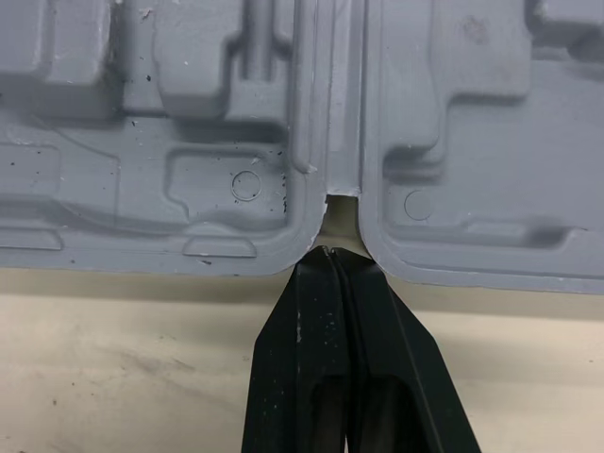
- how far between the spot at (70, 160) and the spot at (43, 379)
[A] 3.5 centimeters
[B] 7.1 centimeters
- [B]
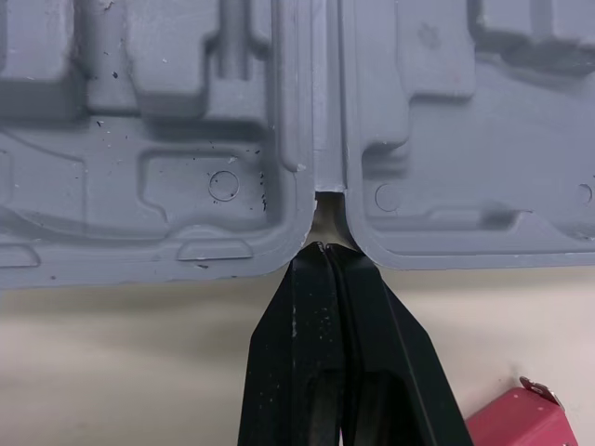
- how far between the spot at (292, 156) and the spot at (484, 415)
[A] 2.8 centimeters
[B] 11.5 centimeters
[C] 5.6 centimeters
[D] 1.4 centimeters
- [B]
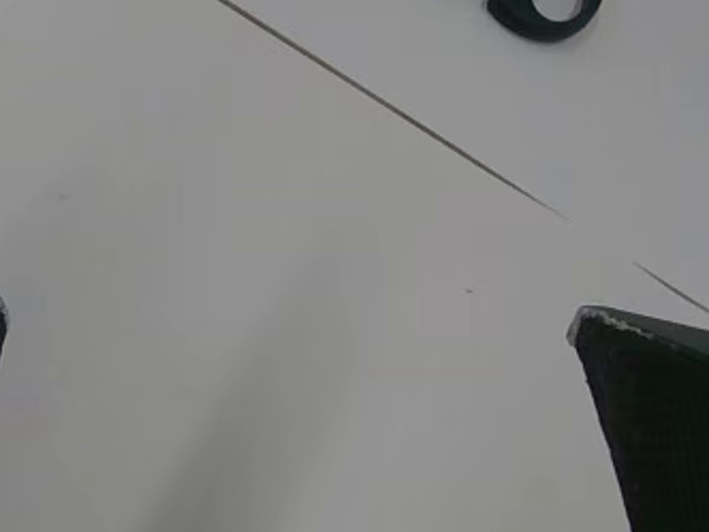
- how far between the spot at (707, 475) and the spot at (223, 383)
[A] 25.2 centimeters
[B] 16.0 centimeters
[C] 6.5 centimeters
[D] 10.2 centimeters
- [B]
